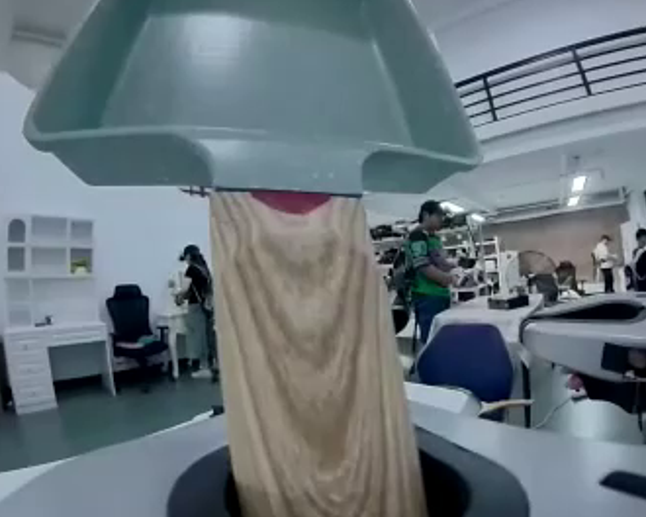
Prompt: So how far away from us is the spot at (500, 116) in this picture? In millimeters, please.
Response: 3546 mm

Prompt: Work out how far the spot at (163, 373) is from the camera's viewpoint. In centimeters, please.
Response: 335.7 cm

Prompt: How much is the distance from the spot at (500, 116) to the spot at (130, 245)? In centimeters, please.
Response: 525.4 cm

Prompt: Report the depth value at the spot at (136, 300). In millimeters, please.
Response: 3216 mm

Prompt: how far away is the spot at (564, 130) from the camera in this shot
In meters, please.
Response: 2.703 m

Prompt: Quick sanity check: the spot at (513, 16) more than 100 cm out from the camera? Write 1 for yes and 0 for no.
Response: 1

